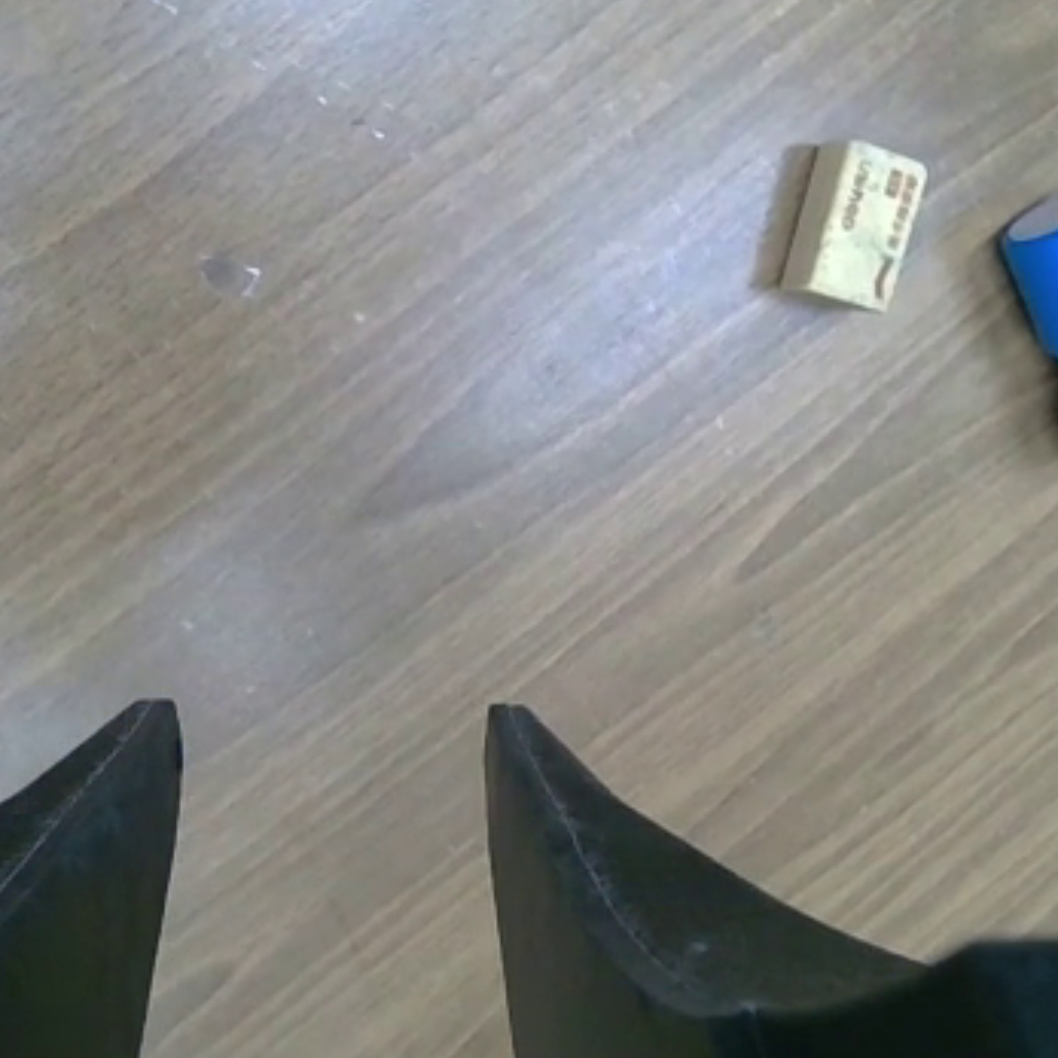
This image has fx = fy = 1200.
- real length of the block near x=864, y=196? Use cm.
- 3.3 cm
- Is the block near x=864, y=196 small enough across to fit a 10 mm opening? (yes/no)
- No
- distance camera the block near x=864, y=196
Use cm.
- 25.4 cm
